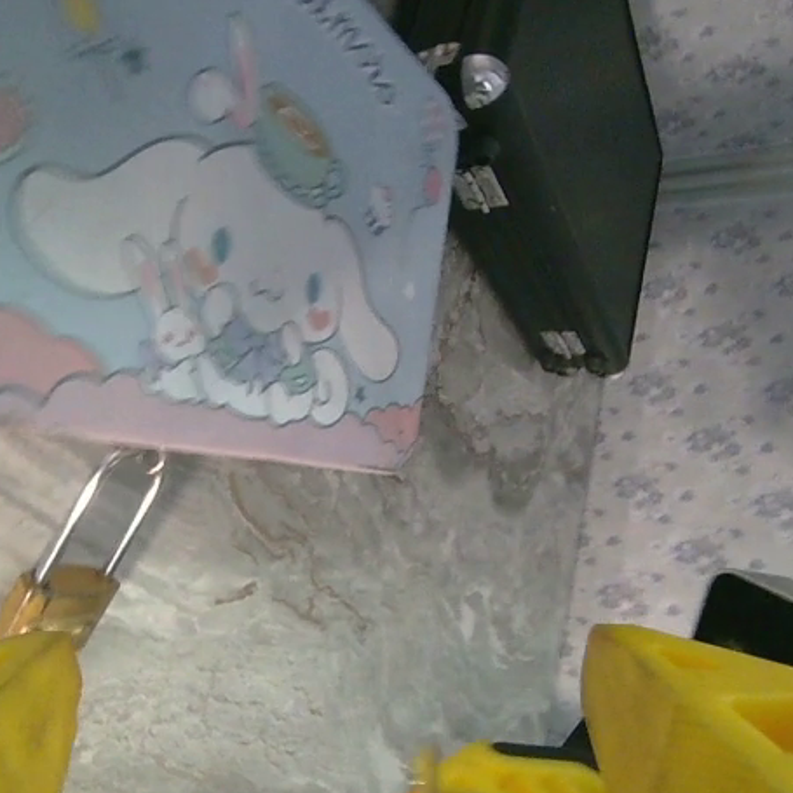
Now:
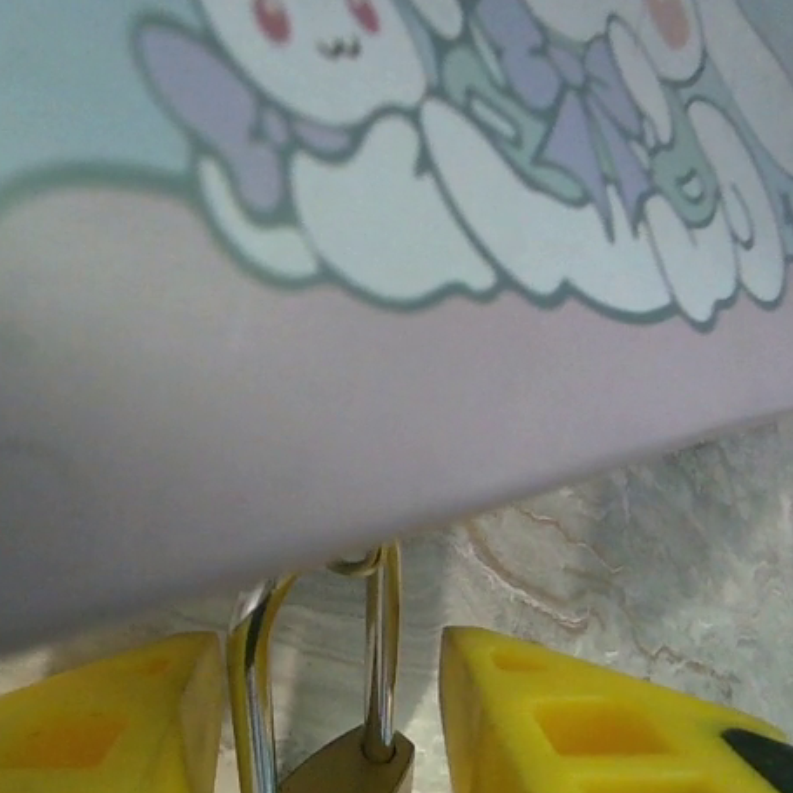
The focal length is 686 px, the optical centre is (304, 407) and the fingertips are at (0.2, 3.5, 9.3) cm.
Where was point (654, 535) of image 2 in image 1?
[346, 523]
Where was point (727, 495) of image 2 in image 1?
[407, 516]
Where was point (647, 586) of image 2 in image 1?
[331, 549]
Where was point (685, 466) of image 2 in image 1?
[384, 490]
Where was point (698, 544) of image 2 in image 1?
[375, 538]
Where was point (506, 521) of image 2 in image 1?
[253, 485]
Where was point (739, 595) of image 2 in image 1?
[393, 576]
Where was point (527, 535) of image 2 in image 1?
[263, 496]
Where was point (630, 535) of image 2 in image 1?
[329, 518]
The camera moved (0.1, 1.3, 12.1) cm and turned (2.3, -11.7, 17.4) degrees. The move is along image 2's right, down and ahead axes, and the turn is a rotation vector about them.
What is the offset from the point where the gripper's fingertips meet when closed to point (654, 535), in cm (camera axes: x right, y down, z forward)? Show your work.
Match in image 1: (346, 523)
Lens distortion: small
With the camera's turn undone = (346, 523) rotated by (-2.3, 11.7, -17.4) degrees = (528, 516)
Shift in x = 528 - 654 = -126 px
Pixels from centre = 528 - 304 = 224 px
Depth = (focal length * move right - pixels from centre * move ahead) / shift = (686 * 0.1 - 224 * 12.1) / (-126) = (68.6 - 2710.4) / (-126) = -2641.8 / (-126) = 21.0 cm
Right of the camera = (x - centre x) * depth / focal length = (654 - 304) * 21.0 / 686 = 10.7 cm
Down from the camera = (y - centre y) * depth / focal length = (535 - 407) * 21.0 / 686 = 3.9 cm
From the fingertips = (right, down, depth) - fingertips = (10.7, 3.9, 21.0) - (0.2, 3.5, 9.3) = (10.5, 0.4, 11.7) cm
If I closed now, would that point be between the fingertips? no
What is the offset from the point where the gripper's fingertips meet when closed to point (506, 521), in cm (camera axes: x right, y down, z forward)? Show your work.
Match in image 1: (253, 485)
Lens distortion: small
With the camera's turn undone = (253, 485) rotated by (-2.3, 11.7, -17.4) degrees = (422, 504)
Shift in x = 422 - 506 = -84 px
Pixels from centre = 422 - 304 = 118 px
Depth = (focal length * move right - pixels from centre * move ahead) / shift = (686 * 0.1 - 118 * 12.1) / (-84) = (68.6 - 1427.8) / (-84) = -1359.2 / (-84) = 16.2 cm
Right of the camera = (x - centre x) * depth / focal length = (506 - 304) * 16.2 / 686 = 4.8 cm
Down from the camera = (y - centre y) * depth / focal length = (521 - 407) * 16.2 / 686 = 2.7 cm
From the fingertips = (right, down, depth) - fingertips = (4.8, 2.7, 16.2) - (0.2, 3.5, 9.3) = (4.6, -0.8, 6.9) cm
If I closed now, would that point be between the fingertips? no
